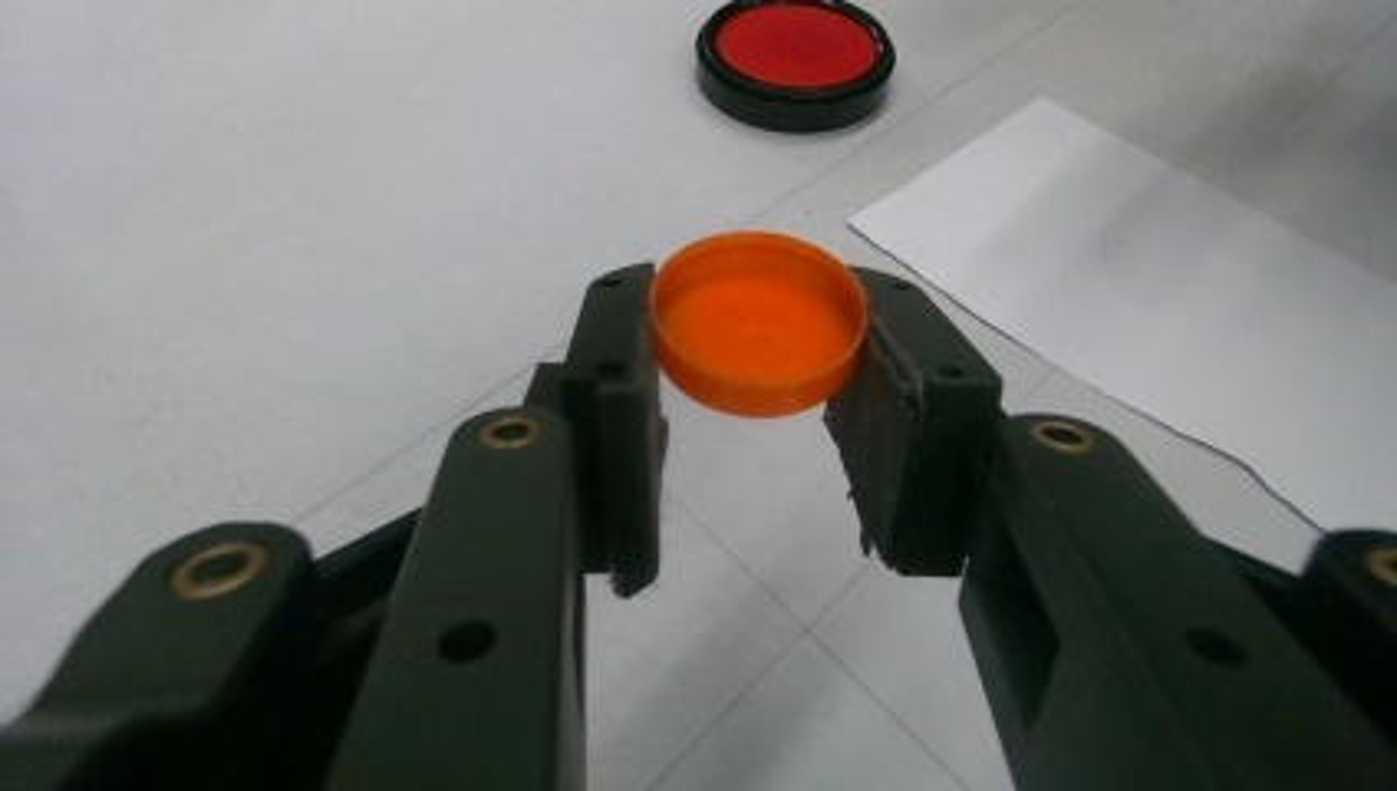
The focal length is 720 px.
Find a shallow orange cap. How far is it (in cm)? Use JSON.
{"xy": [759, 324], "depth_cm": 8.5}
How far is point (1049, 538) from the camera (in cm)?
6.0
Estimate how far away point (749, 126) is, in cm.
24.1
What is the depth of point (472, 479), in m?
0.065
